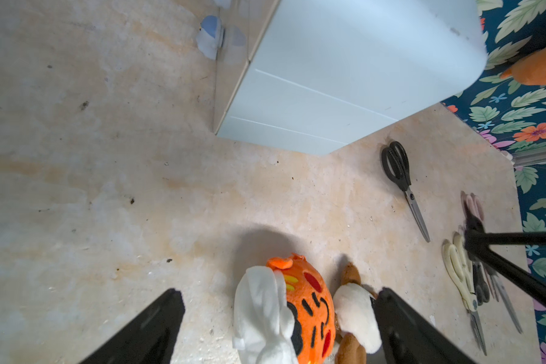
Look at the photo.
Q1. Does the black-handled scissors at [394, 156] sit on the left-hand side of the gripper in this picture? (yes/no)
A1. No

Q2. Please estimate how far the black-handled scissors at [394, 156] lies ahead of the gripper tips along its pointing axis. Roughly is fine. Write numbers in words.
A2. Twenty-five centimetres

